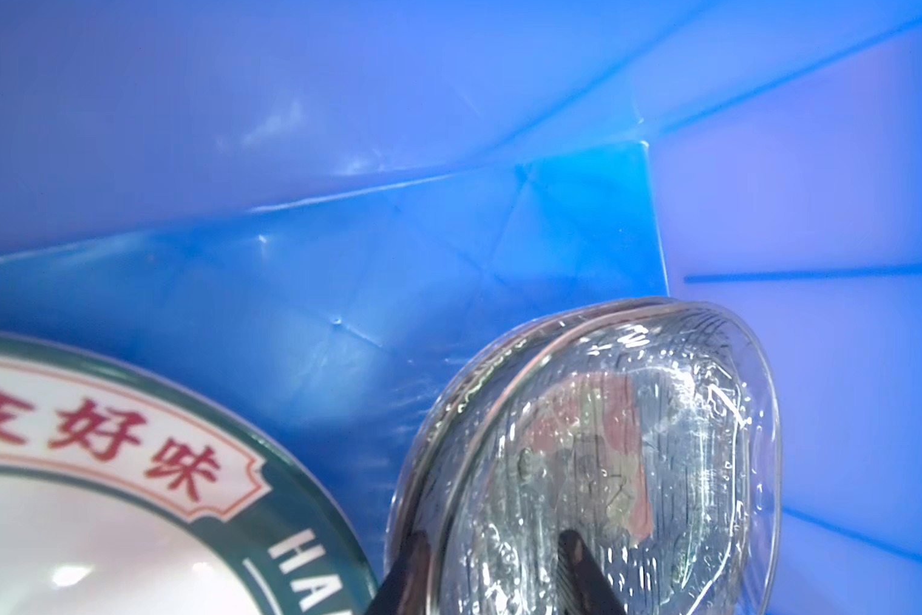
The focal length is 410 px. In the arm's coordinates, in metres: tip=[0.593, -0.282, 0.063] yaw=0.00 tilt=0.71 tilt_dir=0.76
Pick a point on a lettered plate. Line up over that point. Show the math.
Lettered plate: pixel (137, 549)
Going straight down, the gripper lands at: (481, 541)
Offset right in the picture ≈ -0.067 m
Offset up in the picture ≈ 0.008 m
Picture right, in the arm's axes = (cos(yaw), sin(yaw)) = (cos(0.00), sin(0.00)) = (1.000, 0.000)
Picture up, in the arm's axes = (-sin(yaw), cos(yaw)) = (0.000, 1.000)
Move = offset right × picture right + offset up × picture up = -0.067 × (1.000, 0.000) + 0.008 × (0.000, 1.000) = (-0.067, 0.008) m
New position = tip + move = (0.593, -0.282) + (-0.067, 0.008) = (0.526, -0.274) m
Distance to move = √((-0.067)² + 0.008²) = 0.067 m
Lined up already (within 0.02 m)? 0.067 ≥ 0.02, so no
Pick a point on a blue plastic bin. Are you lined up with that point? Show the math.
Blue plastic bin: pixel (295, 236)
Going straight down, the gripper lands at: (481, 541)
Offset right in the picture ≈ -0.037 m
Offset up in the picture ≈ 0.070 m
Picture right, in the arm's axes = (cos(yaw), sin(yaw)) = (cos(0.00), sin(0.00)) = (1.000, 0.000)
Picture up, in the arm's axes = (-sin(yaw), cos(yaw)) = (0.000, 1.000)
Move = offset right × picture right + offset up × picture up = -0.037 × (1.000, 0.000) + 0.070 × (0.000, 1.000) = (-0.037, 0.070) m
New position = tip + move = (0.593, -0.282) + (-0.037, 0.070) = (0.556, -0.212) m
Distance to move = √((-0.037)² + 0.070²) = 0.079 m
Lined up (within 0.02 m)? 0.079 ≥ 0.02, so no
